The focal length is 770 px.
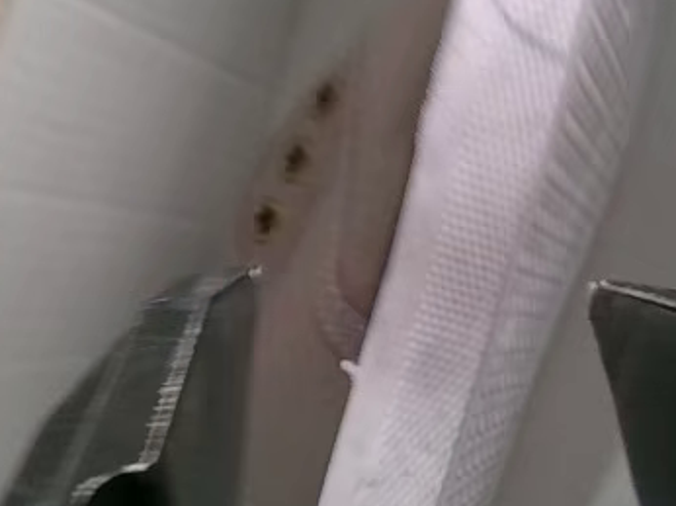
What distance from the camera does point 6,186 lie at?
0.157 metres

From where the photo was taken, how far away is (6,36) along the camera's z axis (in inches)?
5.71

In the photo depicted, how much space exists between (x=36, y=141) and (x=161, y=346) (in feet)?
0.333

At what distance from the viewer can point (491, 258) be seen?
0.410 feet

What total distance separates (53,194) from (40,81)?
0.026m

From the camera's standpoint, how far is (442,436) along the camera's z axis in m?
0.130

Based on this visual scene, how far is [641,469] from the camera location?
88 millimetres

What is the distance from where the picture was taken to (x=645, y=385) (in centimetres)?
8.9

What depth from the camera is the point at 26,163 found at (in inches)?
6.28

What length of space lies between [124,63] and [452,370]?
101 mm

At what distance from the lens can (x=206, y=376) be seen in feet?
0.247

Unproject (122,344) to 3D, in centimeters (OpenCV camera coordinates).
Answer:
(-2.1, 0.9, 7.7)

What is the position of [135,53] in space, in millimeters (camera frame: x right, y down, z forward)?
(-45, -45, 175)

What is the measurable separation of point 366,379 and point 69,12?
0.308 feet

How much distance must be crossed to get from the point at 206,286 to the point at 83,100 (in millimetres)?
94

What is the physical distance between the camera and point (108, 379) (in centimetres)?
7.1

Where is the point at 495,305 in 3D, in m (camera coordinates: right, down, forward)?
(0.026, 0.009, 0.127)
